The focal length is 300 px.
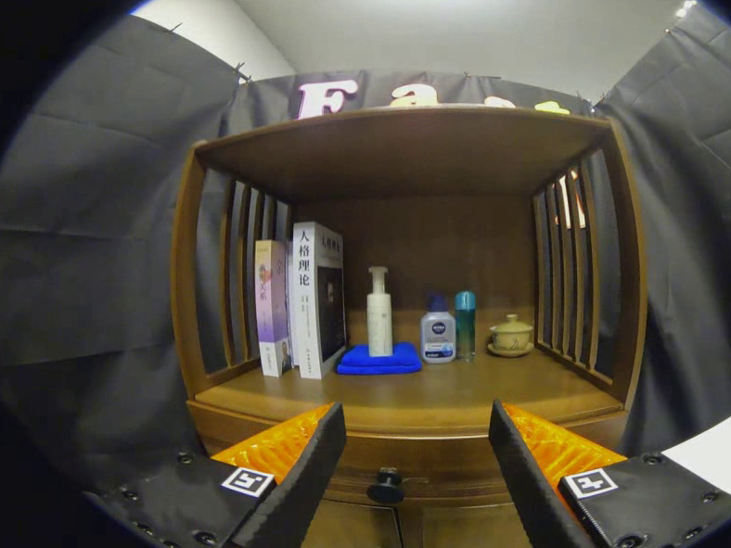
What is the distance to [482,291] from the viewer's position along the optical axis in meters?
0.583

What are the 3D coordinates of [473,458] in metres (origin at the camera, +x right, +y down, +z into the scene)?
(0.099, 0.216, 0.239)

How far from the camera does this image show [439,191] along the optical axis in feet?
1.884

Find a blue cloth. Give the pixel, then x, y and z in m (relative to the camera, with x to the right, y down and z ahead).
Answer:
(367, 364), at (0.000, 0.162, 0.456)

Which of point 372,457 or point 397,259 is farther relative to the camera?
point 397,259

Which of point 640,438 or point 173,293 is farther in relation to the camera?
point 640,438

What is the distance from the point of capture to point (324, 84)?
45.04 inches

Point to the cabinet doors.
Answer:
[418, 541]

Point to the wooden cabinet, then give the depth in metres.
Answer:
[409,155], 0.405 metres

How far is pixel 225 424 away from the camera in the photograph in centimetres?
30.5

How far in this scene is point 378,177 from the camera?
504 mm

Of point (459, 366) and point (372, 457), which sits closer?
point (372, 457)

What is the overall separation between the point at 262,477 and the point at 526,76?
210.3 cm

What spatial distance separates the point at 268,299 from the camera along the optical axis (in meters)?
0.444

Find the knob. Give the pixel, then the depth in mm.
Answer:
[386,486], 224 mm

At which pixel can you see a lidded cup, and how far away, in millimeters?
(512,334), 477 millimeters

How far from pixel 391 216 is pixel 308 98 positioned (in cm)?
96.5

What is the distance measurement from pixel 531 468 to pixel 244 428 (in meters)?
0.336

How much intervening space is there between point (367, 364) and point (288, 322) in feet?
0.488

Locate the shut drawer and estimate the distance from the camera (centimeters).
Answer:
(418, 465), 25.2 centimeters

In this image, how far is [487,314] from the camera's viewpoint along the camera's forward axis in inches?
22.70

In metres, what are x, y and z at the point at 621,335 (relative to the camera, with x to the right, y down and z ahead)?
(0.286, 0.078, 0.246)

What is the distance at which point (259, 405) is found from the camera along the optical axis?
1.078 ft
